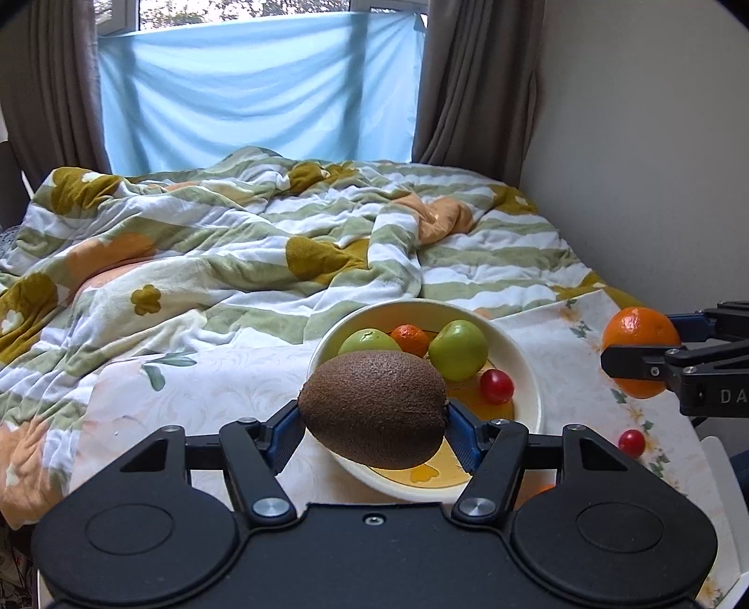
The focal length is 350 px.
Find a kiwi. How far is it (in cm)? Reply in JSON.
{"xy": [375, 410], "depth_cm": 11.6}
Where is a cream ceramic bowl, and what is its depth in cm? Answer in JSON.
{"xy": [527, 370], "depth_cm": 28.6}
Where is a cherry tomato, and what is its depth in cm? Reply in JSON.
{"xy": [631, 443], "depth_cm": 24.9}
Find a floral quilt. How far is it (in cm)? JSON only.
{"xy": [234, 244], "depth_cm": 68.5}
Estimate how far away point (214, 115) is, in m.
1.063
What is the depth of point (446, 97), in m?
1.085
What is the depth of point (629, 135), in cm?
66.4
